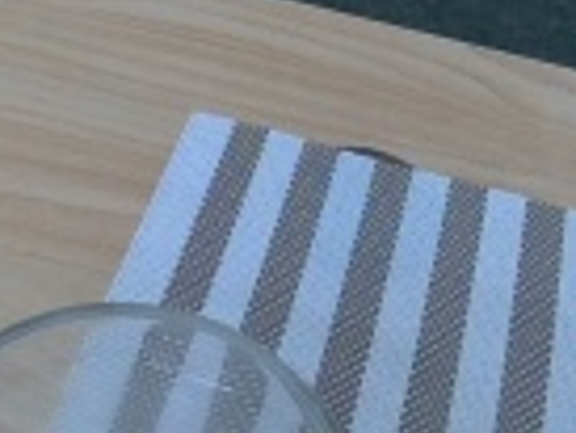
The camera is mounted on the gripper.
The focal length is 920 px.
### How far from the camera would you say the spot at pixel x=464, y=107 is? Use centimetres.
About 31.1 centimetres.

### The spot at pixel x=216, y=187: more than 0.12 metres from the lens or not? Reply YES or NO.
YES.

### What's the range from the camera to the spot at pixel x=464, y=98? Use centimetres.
About 31.3 centimetres.

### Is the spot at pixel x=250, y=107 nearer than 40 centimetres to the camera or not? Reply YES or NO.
YES.

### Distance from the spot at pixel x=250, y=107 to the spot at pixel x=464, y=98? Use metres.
About 0.070 metres.

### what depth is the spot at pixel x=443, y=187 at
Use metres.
About 0.289 metres.

